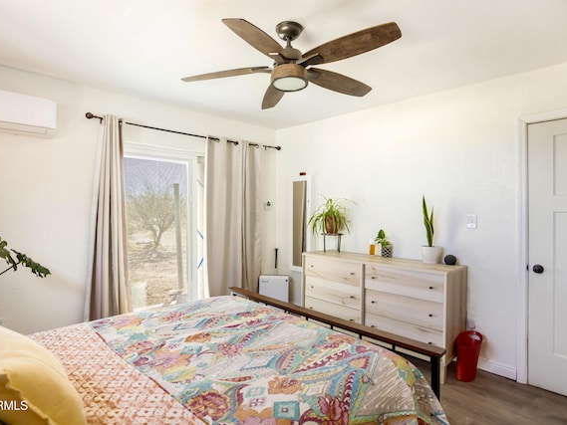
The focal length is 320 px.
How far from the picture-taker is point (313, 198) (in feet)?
13.1

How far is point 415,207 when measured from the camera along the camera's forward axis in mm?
3142

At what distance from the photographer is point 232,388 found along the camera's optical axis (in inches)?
45.6

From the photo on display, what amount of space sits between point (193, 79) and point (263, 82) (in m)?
0.88

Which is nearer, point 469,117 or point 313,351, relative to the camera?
point 313,351

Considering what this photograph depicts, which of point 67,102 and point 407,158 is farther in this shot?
point 407,158

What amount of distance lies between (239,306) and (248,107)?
2.18 meters

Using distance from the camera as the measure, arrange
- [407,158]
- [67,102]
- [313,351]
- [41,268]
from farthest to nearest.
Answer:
1. [407,158]
2. [67,102]
3. [41,268]
4. [313,351]

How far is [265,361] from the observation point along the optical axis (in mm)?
1380

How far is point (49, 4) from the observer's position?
66.4 inches

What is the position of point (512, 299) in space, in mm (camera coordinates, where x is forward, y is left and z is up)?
(2602, -1840, -698)

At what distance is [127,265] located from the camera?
2949 millimetres

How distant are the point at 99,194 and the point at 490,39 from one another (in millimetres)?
3214

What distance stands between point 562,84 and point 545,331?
187cm

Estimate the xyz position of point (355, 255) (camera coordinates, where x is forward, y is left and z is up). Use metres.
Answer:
(3.41, -0.76, -0.46)

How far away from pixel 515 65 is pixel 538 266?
1537 millimetres

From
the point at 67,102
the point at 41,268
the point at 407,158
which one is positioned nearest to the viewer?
the point at 41,268

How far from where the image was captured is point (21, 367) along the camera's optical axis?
0.80 m

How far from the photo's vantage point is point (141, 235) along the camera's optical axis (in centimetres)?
324

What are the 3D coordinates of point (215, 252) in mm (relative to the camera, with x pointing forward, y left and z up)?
(3651, 787, -462)

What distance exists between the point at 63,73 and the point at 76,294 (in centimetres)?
188

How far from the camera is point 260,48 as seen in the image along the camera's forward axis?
5.60 ft

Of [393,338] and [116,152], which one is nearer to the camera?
[393,338]
